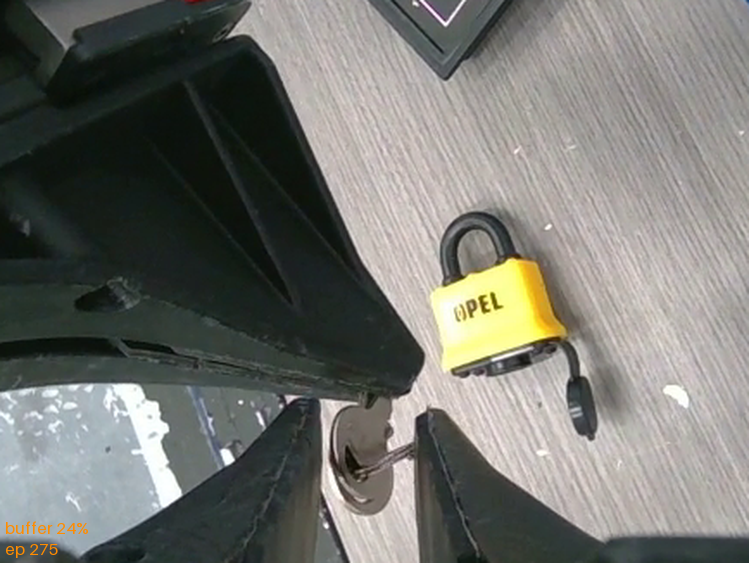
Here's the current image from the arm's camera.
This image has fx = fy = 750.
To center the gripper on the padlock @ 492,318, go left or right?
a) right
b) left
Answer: a
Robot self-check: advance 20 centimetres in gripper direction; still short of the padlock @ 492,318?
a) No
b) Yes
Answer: a
